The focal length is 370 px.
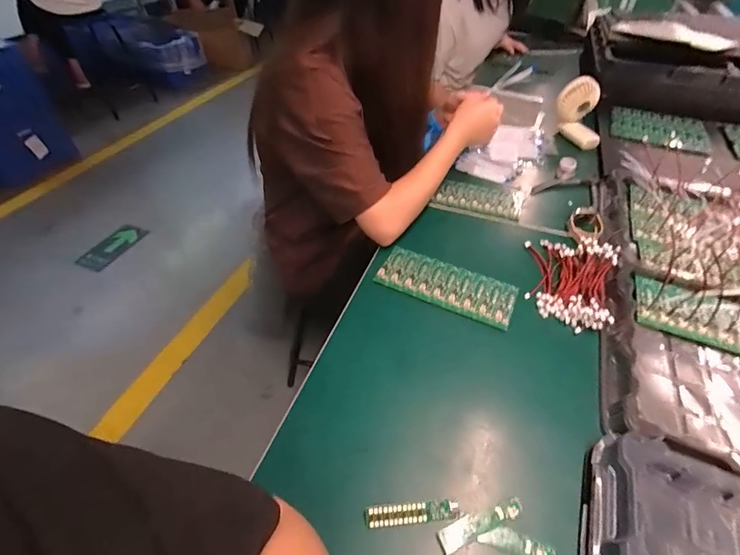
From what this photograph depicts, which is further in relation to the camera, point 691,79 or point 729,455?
point 691,79

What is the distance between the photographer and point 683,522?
0.324 meters

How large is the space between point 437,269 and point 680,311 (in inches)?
12.43

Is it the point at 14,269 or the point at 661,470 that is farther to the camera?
the point at 14,269

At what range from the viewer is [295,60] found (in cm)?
58.2

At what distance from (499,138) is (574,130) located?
6.50 inches

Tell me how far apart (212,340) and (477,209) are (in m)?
1.047

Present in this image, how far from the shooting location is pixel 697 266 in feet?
1.762

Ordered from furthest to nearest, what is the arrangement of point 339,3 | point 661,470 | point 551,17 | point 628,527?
1. point 551,17
2. point 339,3
3. point 661,470
4. point 628,527

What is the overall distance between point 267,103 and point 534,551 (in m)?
0.695

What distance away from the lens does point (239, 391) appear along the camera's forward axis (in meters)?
1.229

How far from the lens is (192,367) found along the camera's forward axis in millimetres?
1279

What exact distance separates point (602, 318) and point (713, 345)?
0.464ft

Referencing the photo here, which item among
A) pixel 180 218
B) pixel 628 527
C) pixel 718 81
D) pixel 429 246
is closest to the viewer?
pixel 628 527

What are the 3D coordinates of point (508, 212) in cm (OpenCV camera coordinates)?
(24.5, -11.6, 66.0)

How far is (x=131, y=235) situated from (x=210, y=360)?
78.6 cm

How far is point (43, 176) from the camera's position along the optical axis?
1.939 m

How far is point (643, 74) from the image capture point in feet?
2.964

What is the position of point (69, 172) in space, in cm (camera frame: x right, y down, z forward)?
(-158.0, -55.1, 196.7)

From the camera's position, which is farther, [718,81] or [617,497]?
[718,81]

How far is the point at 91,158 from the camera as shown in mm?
2127

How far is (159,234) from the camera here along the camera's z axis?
5.997 feet

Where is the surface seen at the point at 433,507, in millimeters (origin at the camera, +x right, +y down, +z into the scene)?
(60, 216, 350)
